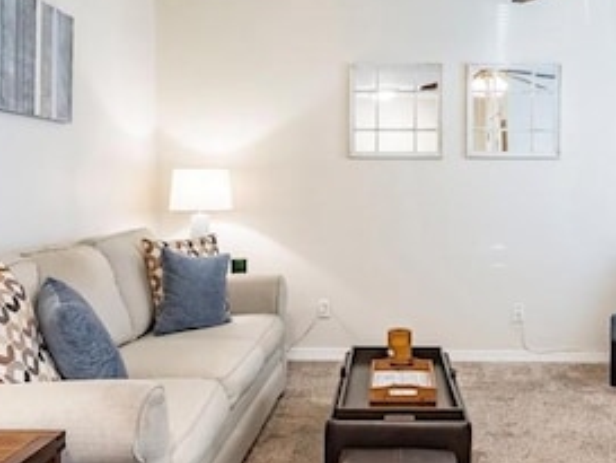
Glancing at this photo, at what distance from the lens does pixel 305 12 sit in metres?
4.54

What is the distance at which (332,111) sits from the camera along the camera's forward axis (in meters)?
4.55

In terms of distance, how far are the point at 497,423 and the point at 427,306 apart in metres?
1.32

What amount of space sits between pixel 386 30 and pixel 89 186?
6.94 feet

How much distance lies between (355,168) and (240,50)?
1113 mm

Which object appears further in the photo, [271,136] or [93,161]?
[271,136]

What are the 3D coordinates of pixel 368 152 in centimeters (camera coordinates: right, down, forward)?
(43, -54, 454)

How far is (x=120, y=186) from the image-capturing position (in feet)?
13.9

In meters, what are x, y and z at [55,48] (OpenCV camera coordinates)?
(-1.19, -0.88, 3.39)

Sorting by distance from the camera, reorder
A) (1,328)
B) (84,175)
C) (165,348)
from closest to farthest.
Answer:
(1,328), (165,348), (84,175)

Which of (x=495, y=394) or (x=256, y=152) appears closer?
(x=495, y=394)

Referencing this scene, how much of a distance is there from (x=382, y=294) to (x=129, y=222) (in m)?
1.69

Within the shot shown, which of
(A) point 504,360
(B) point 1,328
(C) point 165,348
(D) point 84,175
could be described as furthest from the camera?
(A) point 504,360

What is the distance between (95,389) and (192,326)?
1629 millimetres

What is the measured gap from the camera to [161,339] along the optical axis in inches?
127

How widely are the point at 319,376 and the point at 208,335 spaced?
1.21 meters

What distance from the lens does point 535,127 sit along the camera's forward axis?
4.35m

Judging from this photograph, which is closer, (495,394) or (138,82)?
(495,394)

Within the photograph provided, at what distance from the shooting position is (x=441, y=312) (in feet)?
14.9

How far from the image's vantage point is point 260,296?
388 cm

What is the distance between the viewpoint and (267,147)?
183 inches

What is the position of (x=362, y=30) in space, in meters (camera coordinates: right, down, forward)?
(0.38, -1.36, 4.48)

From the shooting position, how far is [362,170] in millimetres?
4558
